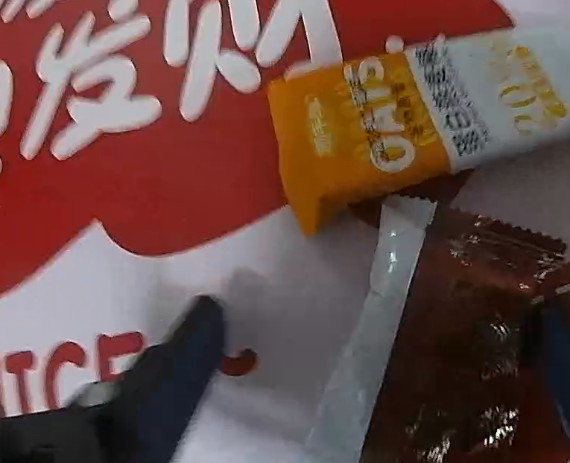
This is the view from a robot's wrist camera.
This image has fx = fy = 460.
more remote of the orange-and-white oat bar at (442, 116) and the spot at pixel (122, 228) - the spot at pixel (122, 228)
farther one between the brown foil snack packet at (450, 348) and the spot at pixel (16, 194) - the spot at pixel (16, 194)
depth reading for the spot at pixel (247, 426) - 124 mm
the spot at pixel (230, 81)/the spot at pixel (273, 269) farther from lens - the spot at pixel (230, 81)
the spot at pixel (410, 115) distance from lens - 120 mm
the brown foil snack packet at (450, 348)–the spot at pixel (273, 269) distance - 55 mm
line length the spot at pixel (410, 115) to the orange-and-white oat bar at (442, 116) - 9 mm
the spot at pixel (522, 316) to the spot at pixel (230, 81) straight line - 121 mm
